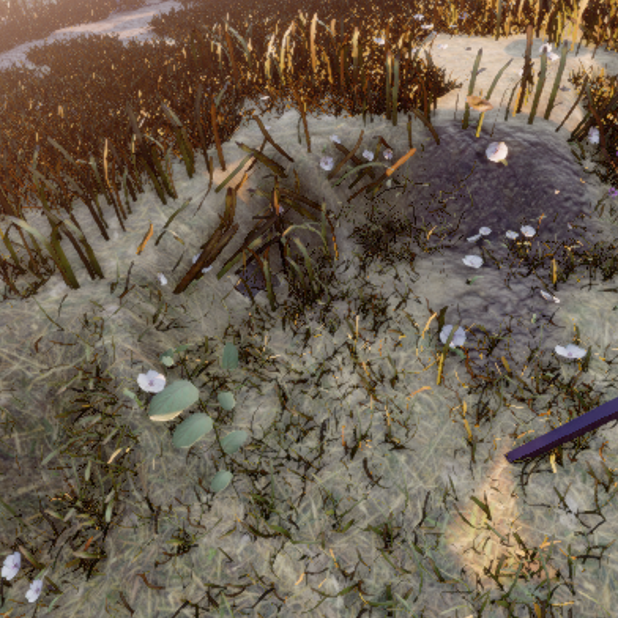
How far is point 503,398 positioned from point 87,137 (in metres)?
7.70

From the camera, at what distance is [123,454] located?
4.36 m

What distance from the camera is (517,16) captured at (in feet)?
37.1

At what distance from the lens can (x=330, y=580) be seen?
3806 millimetres

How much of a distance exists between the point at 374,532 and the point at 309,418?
1290 millimetres

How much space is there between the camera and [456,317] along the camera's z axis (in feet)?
18.8

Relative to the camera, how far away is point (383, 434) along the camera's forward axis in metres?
4.69

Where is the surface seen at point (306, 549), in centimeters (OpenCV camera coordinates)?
(-1, 186, 401)

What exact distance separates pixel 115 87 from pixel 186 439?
9.71 metres

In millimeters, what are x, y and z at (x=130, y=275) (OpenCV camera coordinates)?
(-1954, -383, 5595)

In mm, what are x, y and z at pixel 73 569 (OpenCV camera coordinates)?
(-1887, 2088, 4222)

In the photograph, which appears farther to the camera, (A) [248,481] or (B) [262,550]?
(A) [248,481]

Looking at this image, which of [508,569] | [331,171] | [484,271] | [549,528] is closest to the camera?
[508,569]

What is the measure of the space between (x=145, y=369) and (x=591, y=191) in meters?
5.99

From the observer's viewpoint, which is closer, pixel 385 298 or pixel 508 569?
pixel 508 569

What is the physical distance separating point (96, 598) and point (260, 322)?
3.18 meters

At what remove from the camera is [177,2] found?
20953mm

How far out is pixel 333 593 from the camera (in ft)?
12.3

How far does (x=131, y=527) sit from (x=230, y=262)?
2979 millimetres

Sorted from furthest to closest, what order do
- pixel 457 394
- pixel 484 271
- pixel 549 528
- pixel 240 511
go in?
1. pixel 484 271
2. pixel 457 394
3. pixel 240 511
4. pixel 549 528

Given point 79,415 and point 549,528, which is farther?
point 79,415

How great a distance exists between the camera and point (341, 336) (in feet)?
18.8

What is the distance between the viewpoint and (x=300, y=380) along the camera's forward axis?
205 inches
